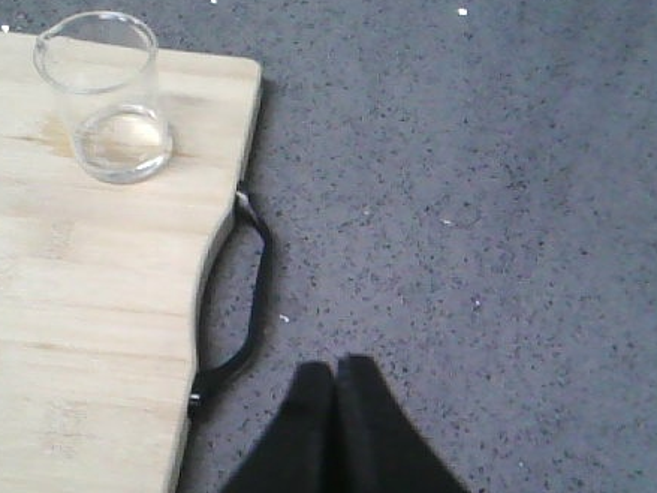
1. Is distance camera to the point at (621,327) smaller than 60 cm?
Yep
2. Is distance camera to the point at (208,200) smaller than 50 cm?
Yep
3. Is distance camera to the point at (63,339) smaller than 20 cm?
Nope
